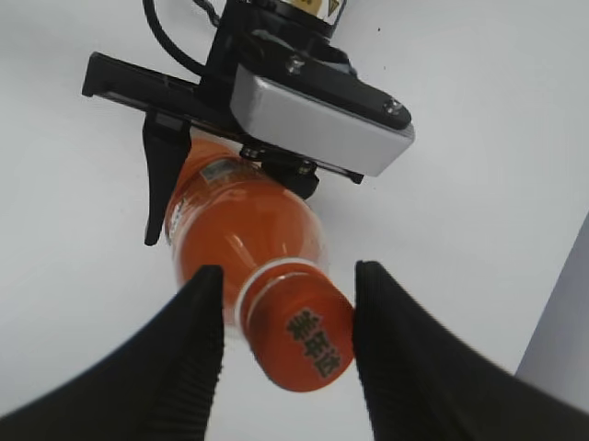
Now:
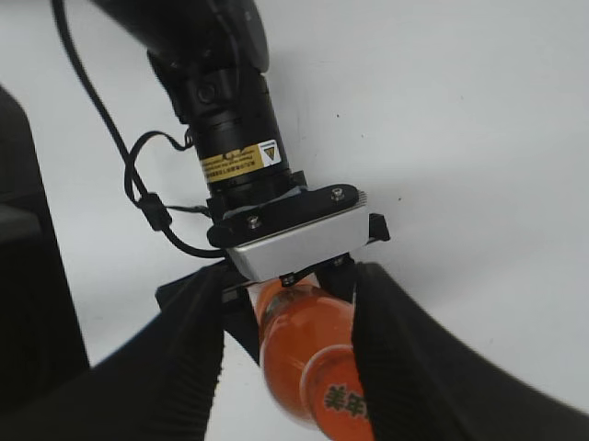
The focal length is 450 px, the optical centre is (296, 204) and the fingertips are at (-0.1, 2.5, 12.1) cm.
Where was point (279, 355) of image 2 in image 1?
[221, 230]
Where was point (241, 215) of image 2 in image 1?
[279, 47]
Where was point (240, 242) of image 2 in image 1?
[266, 75]
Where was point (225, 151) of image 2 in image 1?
out of view
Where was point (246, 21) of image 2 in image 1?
out of view
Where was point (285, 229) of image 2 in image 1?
[320, 100]
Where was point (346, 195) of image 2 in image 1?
[400, 113]
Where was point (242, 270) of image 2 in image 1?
[237, 108]
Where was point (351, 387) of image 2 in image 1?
[324, 323]
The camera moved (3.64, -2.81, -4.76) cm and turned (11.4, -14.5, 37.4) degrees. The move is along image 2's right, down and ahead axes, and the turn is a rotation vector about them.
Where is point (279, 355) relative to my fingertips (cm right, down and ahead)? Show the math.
Same point in image 1: (221, 230)
Lens distortion: small
Corrected for the turn = (221, 230) rotated by (-11.4, 14.5, -37.4) degrees = (389, 321)
Disparity in x = 389 - 279 = 110 px
Pixels from centre = 389 - 296 = 93 px
Depth = (focal length * move right - pixels from centre * move ahead) / disparity = (450 * 3.64 - 93 * (-4.76)) / 110 = (1638 - (-442.68)) / 110 = 2080.68 / 110 = 18.9 cm
Right of the camera = (x - centre x) * depth / focal length = (279 - 296) * 18.9 / 450 = -0.7 cm
Down from the camera = (y - centre y) * depth / focal length = (355 - 204) * 18.9 / 450 = 6.3 cm
Offset = (right, down, depth) - fingertips = (-0.7, 6.3, 18.9) - (-0.1, 2.5, 12.1) = (-0.6, 3.8, 6.8) cm
Would the fingertips close on that exact spot? no
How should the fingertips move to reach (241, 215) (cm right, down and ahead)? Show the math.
Same point in image 1: (279, 47)
Lens distortion: small
Corrected for the turn = (279, 47) rotated by (-11.4, 14.5, -37.4) degrees = (324, 142)
Disparity in x = 324 - 241 = 83 px
Pixels from centre = 324 - 296 = 28 px
Depth = (focal length * move right - pixels from centre * move ahead) / disparity = (450 * 3.64 - 28 * (-4.76)) / 83 = (1638 - (-133.28)) / 83 = 1771.28 / 83 = 21.3 cm
Right of the camera = (x - centre x) * depth / focal length = (241 - 296) * 21.3 / 450 = -2.6 cm
Down from the camera = (y - centre y) * depth / focal length = (215 - 204) * 21.3 / 450 = 0.5 cm
Offset = (right, down, depth) - fingertips = (-2.6, 0.5, 21.3) - (-0.1, 2.5, 12.1) = (-2.5, -2.0, 9.2) cm
Would the fingertips close on that exact spot? no
